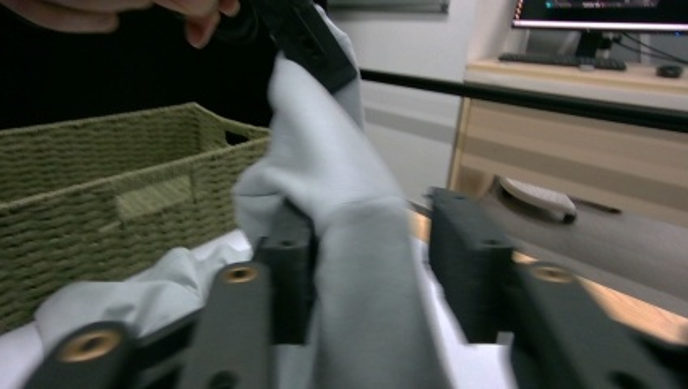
depth check: the spot at (654, 324) beyond the spot at (20, 162)?
[A] No
[B] Yes
Answer: [A]
depth check: the spot at (158, 101) beyond the woven wall at (98, 201)?
[A] No
[B] Yes
Answer: [B]
depth check: the spot at (20, 203) beyond the spot at (216, 201)?
[A] Yes
[B] No
Answer: [B]
depth check: the spot at (229, 328) beyond the spot at (623, 65)?
[A] No
[B] Yes
Answer: [A]
